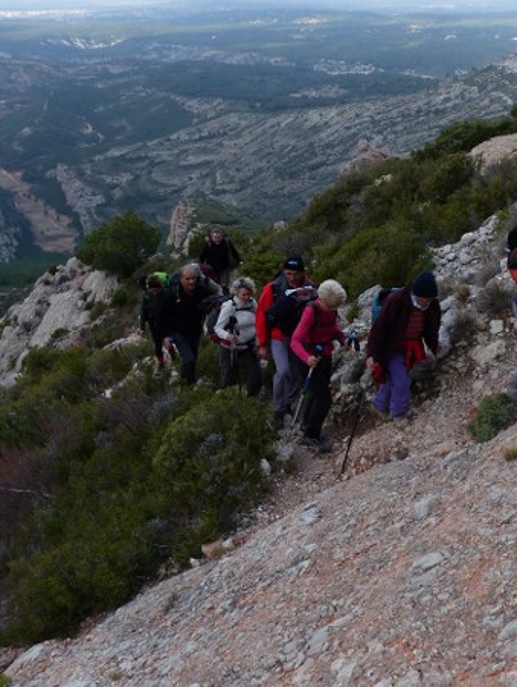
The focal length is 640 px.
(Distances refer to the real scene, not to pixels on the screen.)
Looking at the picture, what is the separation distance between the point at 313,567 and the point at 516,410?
2.61m

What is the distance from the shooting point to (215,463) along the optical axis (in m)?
7.85

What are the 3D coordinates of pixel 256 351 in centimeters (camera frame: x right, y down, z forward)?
(-1, 9, 886)

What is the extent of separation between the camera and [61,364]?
15.4 meters

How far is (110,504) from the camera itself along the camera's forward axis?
337 inches

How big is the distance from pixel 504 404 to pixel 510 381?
265mm

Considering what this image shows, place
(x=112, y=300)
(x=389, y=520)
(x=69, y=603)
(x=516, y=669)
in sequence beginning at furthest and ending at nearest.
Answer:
(x=112, y=300) > (x=69, y=603) > (x=389, y=520) > (x=516, y=669)

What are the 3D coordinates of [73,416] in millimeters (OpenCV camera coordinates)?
(-3006, 1175, 11021)

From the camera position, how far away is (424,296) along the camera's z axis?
6561 millimetres

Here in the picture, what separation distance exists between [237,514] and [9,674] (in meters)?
2.63

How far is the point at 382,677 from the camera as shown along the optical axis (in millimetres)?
3931

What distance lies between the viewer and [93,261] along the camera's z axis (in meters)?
25.9

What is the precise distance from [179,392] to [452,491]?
5.36m

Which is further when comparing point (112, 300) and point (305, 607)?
point (112, 300)

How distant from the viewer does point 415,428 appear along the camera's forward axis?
7.58m

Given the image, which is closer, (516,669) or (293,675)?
(516,669)

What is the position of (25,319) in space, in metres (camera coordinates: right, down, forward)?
(-9.91, -1.12, 28.52)

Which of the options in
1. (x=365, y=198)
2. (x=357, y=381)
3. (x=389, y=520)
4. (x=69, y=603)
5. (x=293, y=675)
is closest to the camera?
(x=293, y=675)

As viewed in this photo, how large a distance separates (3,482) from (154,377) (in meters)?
2.70

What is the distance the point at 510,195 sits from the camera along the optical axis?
1162cm

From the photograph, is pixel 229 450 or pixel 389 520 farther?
pixel 229 450

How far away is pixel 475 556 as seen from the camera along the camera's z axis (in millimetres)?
4484

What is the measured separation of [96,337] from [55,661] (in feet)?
47.8
